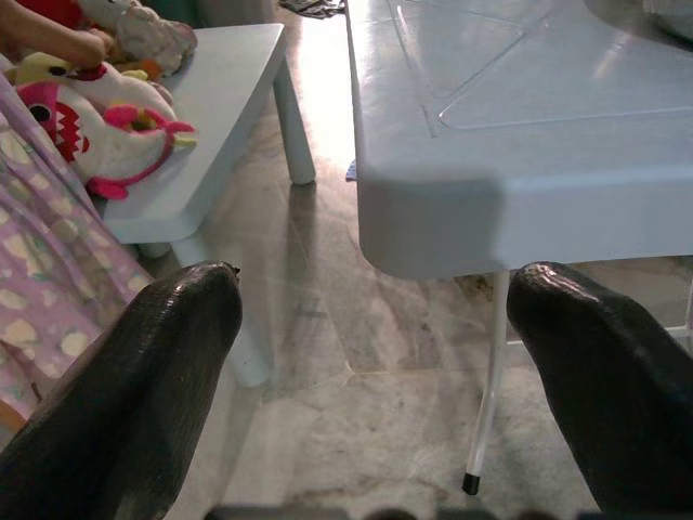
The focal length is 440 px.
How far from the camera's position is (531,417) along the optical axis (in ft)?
2.633

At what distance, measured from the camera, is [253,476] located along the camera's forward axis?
0.767m

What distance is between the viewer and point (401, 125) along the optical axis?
0.174m

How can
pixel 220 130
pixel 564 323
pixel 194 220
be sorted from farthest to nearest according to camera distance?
pixel 220 130 > pixel 194 220 > pixel 564 323

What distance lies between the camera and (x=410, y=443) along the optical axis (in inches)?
31.05

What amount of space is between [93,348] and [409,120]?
0.143 m

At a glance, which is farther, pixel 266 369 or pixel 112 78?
pixel 266 369

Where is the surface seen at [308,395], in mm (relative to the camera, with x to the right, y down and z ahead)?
(-87, 263, 857)

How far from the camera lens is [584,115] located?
16.6cm

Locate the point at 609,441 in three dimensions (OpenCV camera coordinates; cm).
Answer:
(4.1, 2.9, 7.1)

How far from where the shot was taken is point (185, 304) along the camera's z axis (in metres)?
0.075

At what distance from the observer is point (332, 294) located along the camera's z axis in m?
1.016

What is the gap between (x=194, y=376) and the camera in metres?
0.076

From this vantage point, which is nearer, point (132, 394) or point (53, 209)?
point (132, 394)

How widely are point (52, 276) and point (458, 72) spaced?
51.9 cm

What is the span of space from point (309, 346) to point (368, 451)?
0.245 m

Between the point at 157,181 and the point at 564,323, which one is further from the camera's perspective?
the point at 157,181

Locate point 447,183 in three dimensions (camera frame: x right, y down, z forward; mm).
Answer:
(31, -25, 145)

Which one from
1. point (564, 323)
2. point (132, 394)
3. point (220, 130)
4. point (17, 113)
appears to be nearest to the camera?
point (132, 394)

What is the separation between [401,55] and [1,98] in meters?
0.462

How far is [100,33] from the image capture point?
85.7 centimetres

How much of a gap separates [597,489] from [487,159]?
0.104 m

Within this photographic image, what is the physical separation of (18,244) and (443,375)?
0.705m
